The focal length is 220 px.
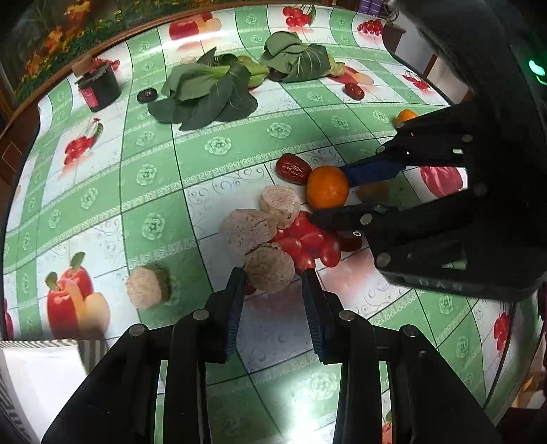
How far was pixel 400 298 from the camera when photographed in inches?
5.35

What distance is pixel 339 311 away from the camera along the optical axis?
0.266 ft

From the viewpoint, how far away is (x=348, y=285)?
0.452 feet

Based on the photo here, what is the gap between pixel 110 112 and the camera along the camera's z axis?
0.672 feet

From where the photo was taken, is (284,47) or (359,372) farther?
(284,47)

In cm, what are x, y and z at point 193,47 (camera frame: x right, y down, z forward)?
(-13.6, -30.0, 26.3)

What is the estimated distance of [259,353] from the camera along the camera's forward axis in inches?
4.60

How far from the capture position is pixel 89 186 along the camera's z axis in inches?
6.13

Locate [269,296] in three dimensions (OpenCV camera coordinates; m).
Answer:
(-0.003, 0.047, 0.132)

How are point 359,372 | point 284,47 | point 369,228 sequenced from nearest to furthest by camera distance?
1. point 359,372
2. point 369,228
3. point 284,47

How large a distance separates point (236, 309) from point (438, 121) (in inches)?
6.40

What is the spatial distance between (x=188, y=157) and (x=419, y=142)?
17.8cm

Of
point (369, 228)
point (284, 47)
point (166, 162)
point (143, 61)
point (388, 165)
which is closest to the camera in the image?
point (369, 228)

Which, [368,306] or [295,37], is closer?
[368,306]

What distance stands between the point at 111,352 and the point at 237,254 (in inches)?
3.99

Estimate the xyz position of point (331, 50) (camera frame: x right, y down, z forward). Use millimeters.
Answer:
(111, -330, 308)

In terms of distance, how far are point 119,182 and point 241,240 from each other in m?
0.135

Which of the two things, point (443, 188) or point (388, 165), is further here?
point (443, 188)

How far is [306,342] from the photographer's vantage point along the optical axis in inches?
4.77

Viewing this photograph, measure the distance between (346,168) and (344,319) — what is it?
0.344 feet

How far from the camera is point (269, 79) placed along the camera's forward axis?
236 millimetres

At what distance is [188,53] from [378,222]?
38.3 cm

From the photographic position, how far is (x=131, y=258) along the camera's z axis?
134 millimetres
